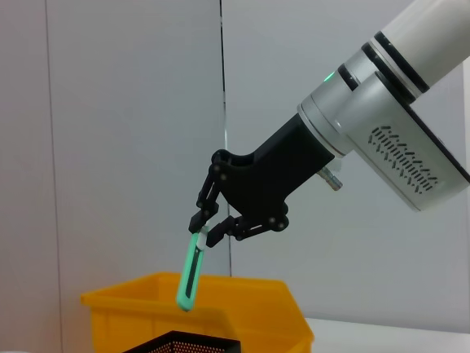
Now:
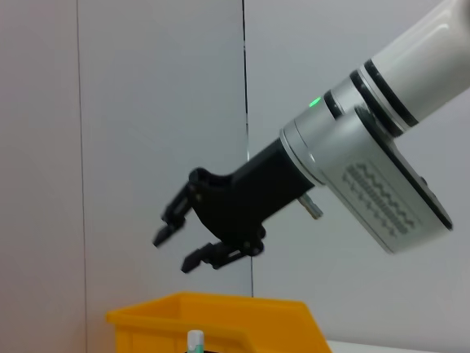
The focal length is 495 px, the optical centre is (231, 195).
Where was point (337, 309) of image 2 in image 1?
[315, 287]
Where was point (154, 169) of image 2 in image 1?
[129, 146]
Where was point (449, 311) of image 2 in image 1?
[425, 288]
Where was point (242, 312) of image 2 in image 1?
[221, 292]
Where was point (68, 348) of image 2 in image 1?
[42, 331]
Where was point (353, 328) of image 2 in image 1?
[331, 305]
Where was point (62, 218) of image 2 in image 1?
[32, 197]
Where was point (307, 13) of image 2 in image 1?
out of view
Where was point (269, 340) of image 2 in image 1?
[248, 319]
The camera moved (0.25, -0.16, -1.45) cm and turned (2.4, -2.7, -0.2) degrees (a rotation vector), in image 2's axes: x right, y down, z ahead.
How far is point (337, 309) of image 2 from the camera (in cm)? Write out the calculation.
In image 1: (315, 287)
Lens distortion: small
Without the rotation = (315, 287) rotated by (-2.4, 2.7, 0.2) degrees = (340, 310)
Parallax in x = 340 − 337 = 3 px, too small to triangulate
Estimated depth ≈ 86.9 cm
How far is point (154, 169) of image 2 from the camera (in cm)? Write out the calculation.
In image 1: (129, 146)
Lens distortion: small
Without the rotation = (129, 146) rotated by (-2.4, 2.7, 0.2) degrees = (154, 167)
Parallax in y = 167 − 169 = -2 px, too small to triangulate
Estimated depth ≈ 70.4 cm
